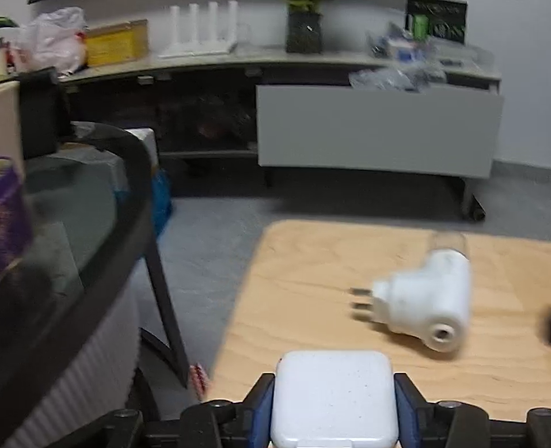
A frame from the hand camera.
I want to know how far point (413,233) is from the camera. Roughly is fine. 0.41 m
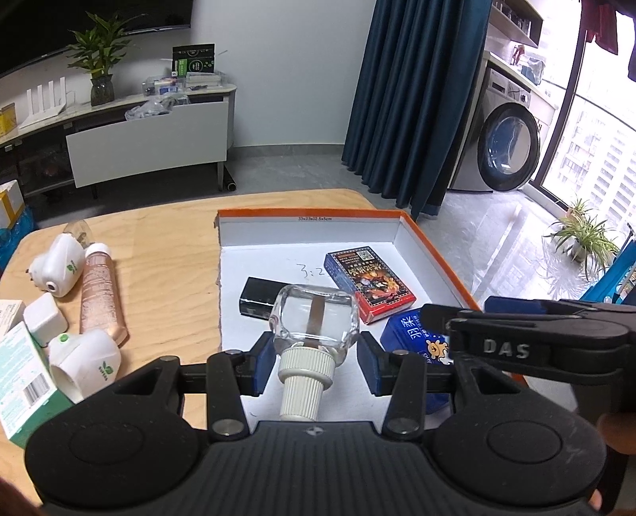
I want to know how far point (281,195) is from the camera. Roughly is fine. 0.45 m
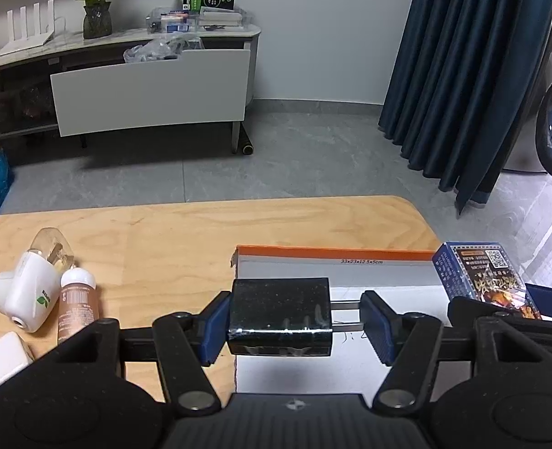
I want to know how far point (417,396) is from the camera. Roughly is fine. 0.06 m
